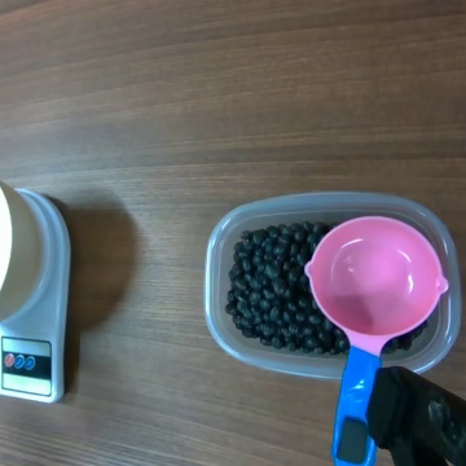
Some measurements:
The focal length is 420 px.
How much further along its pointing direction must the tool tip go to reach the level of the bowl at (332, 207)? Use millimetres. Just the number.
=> 197
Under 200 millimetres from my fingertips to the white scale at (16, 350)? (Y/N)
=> N
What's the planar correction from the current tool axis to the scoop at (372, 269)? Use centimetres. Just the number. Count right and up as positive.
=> [13, -7]
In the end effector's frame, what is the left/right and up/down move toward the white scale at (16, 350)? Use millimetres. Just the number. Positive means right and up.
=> [-172, -220]
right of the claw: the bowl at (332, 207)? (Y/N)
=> Y
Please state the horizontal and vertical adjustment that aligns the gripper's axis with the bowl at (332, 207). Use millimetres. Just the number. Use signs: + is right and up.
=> [103, -33]
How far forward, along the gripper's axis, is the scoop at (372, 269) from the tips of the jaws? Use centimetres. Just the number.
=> 17
